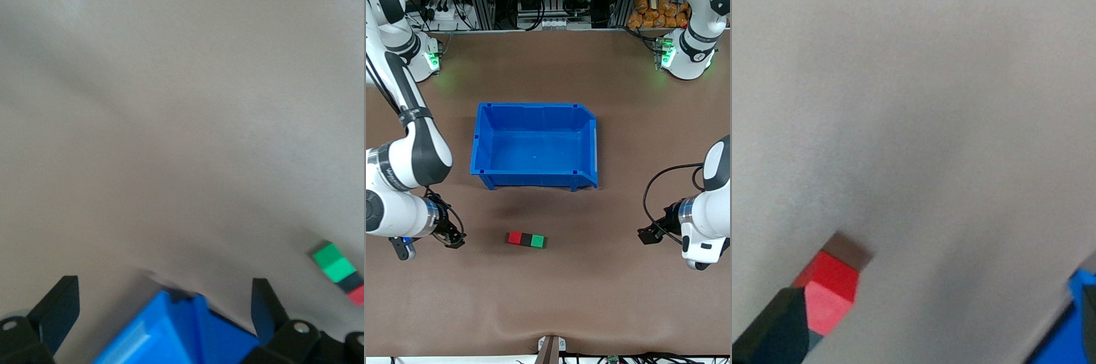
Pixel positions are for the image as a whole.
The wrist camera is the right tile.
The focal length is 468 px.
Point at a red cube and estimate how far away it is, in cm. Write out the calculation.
Pixel: (829, 289)
Opposite edges: (800, 274), (847, 310)
Size in pixels = sqrt((847 - 800)^2 + (310 - 274)^2) = 59 px
Actual size: about 4.3 cm
Depth = focal length * actual size / size in pixels = 468 * 4.3 / 59 = 34.1 cm
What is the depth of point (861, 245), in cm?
35.0
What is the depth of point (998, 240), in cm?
35.7
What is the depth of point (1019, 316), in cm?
38.2
